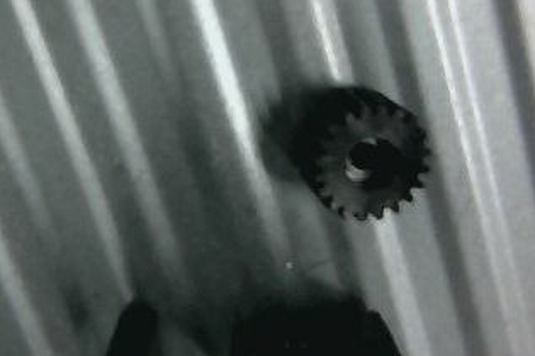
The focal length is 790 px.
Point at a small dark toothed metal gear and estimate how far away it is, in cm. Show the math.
Position in the image: (360, 144)
Opposite edges: (306, 120), (414, 187)
Span in the image = √((414 - 306)² + (187 - 120)²) = 127 px
Physical span ≈ 2.1 cm
Depth = focal length × physical span / span in the image = 790 × 2.1 / 127 = 13.1 cm
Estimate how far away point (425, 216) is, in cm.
14.9
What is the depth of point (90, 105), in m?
0.14
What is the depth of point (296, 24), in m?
0.14
